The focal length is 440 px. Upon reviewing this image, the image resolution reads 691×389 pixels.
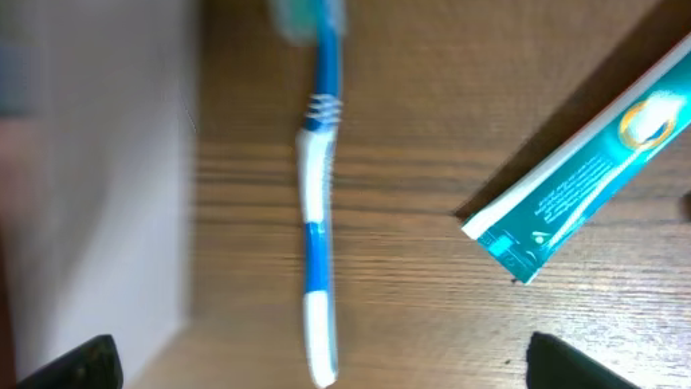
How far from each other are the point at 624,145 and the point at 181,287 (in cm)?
19.3

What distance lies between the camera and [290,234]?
19.5 centimetres

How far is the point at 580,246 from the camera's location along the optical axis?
0.600 ft

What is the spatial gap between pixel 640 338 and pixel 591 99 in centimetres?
10.2

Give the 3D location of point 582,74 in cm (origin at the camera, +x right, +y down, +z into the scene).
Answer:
(8.8, -4.5, 16.9)

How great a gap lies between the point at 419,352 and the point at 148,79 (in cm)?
17.2

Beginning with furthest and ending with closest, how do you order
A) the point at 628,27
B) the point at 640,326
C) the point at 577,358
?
the point at 640,326
the point at 628,27
the point at 577,358

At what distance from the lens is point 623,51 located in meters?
0.166

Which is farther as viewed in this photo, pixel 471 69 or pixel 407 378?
pixel 407 378

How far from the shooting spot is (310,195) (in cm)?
18.1

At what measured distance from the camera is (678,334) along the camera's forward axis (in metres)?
0.186

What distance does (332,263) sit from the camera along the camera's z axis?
0.643 feet

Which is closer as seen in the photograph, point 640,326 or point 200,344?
point 640,326

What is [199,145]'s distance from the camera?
0.191m

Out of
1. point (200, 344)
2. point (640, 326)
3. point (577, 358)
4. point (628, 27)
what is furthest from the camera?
point (200, 344)

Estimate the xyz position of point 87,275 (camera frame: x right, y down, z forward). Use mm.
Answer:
(-131, 41, 211)

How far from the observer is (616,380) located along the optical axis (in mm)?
74

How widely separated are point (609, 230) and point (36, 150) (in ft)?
0.845

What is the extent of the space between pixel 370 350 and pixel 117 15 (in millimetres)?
188

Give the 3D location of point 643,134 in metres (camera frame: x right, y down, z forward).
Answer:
(0.101, -0.020, 0.155)

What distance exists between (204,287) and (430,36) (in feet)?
0.493

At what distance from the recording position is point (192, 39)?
0.181 m

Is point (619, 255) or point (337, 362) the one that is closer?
point (619, 255)
